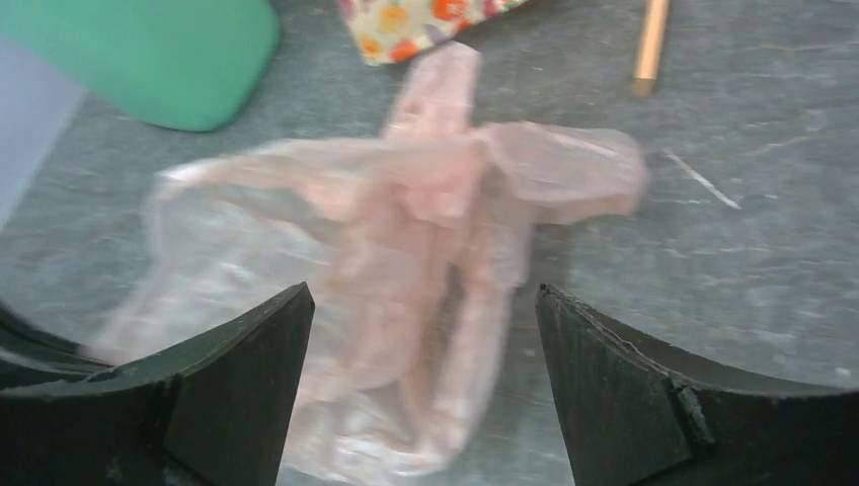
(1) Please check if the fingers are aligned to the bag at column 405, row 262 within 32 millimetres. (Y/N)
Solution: N
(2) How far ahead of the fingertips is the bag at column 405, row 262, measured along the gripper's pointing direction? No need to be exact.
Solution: 69 millimetres from the fingertips.
